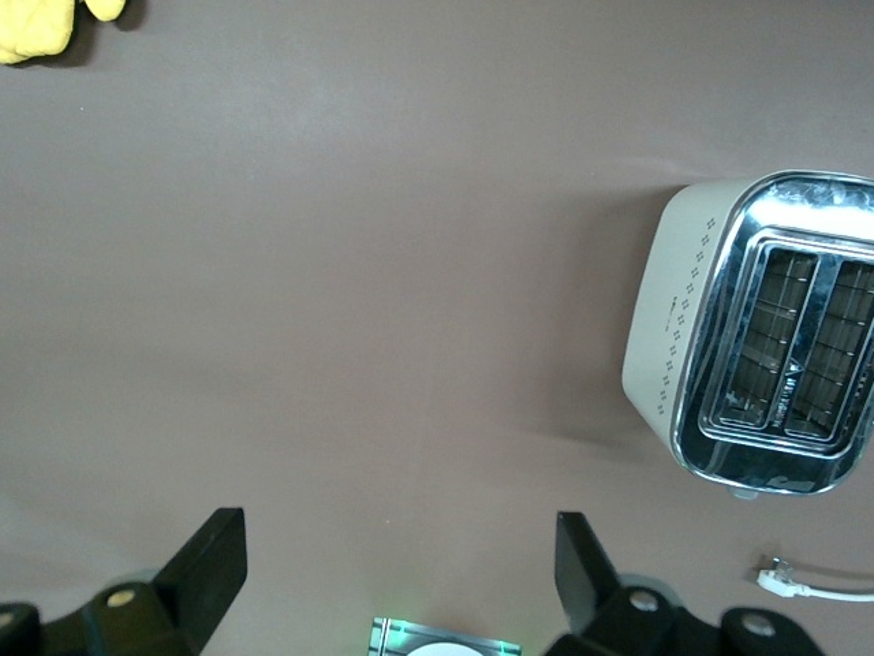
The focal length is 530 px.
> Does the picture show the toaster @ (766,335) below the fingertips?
no
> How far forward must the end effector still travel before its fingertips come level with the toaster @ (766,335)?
0.261 m
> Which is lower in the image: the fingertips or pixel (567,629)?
pixel (567,629)
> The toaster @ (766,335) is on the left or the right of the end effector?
right
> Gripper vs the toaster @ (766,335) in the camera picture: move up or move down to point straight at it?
up
